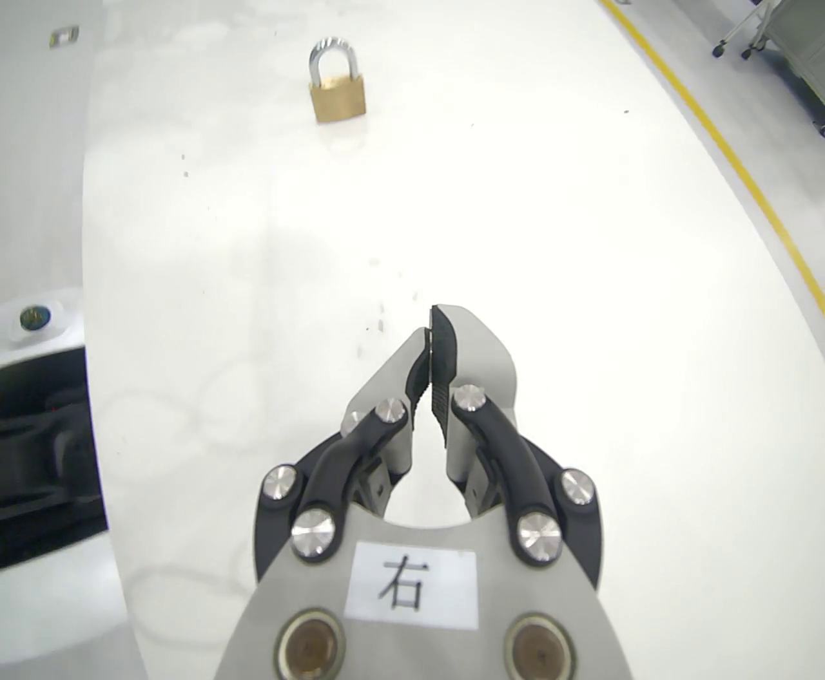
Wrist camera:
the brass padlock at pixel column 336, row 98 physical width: 0.040 m
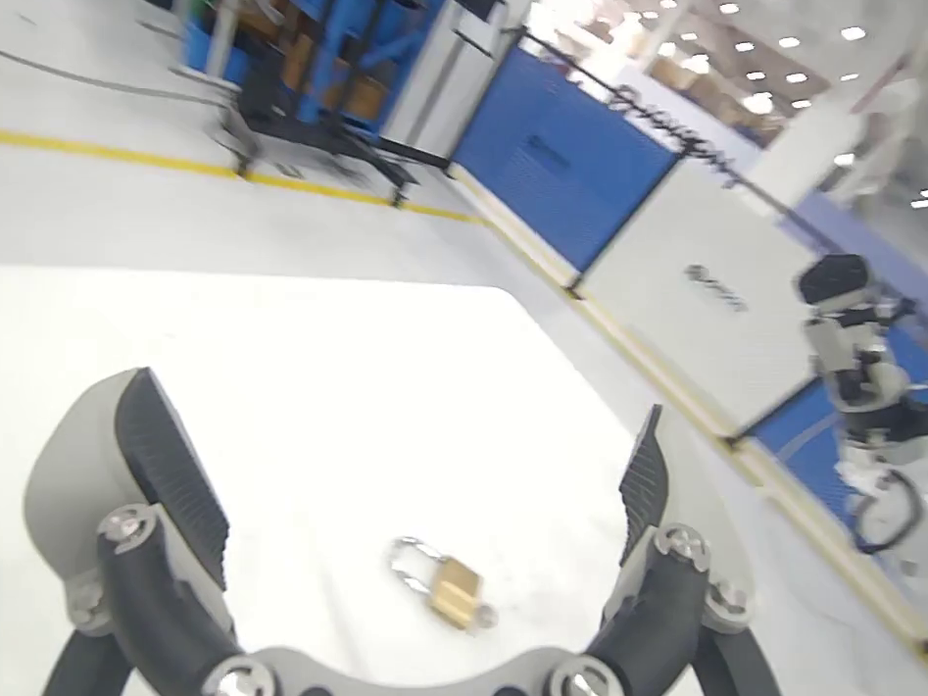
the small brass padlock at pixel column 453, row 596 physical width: 0.040 m
